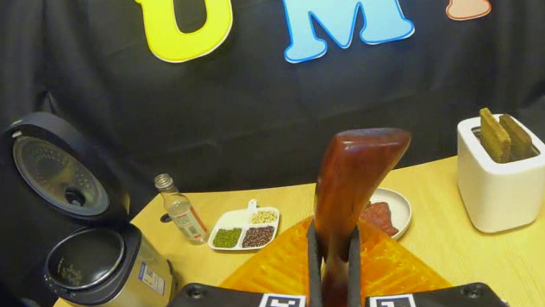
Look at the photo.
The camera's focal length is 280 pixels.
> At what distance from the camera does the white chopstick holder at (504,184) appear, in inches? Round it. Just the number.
12
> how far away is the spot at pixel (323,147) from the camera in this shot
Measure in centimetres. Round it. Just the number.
81
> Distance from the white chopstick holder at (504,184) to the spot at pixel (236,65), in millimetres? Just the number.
712
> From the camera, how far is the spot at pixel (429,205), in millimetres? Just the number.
500
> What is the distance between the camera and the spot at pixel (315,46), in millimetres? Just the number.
696
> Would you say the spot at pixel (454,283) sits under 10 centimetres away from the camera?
No.
